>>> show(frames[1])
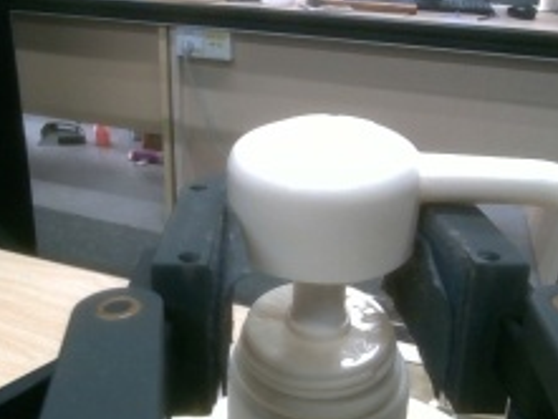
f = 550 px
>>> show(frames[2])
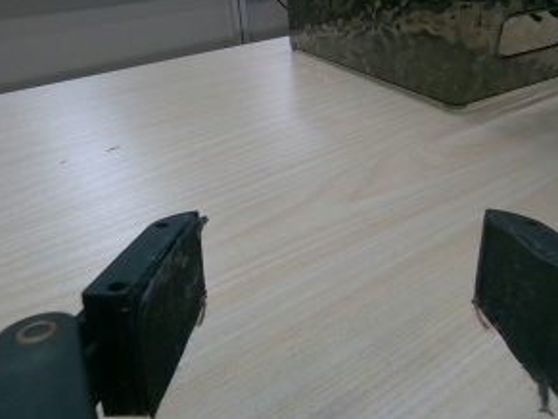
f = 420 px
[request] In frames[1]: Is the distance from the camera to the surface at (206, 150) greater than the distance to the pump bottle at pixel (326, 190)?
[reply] Yes
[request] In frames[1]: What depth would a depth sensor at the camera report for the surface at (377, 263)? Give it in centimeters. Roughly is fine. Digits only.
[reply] 8
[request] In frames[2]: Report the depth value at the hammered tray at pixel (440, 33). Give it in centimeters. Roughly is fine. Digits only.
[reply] 30
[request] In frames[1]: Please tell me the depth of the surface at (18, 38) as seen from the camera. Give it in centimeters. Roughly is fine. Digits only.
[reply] 171
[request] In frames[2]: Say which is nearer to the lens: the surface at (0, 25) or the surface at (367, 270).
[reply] surface at (367, 270)
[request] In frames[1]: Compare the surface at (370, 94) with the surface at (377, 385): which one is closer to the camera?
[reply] surface at (377, 385)
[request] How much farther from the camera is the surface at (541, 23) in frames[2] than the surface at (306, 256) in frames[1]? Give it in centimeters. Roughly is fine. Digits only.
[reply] 23
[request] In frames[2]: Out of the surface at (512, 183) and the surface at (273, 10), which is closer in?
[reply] surface at (512, 183)
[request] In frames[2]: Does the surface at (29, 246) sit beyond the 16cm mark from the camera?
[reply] Yes
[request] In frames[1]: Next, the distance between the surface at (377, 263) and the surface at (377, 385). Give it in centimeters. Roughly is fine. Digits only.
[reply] 2
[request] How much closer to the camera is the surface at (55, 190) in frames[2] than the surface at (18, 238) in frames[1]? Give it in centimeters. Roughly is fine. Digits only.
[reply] 117
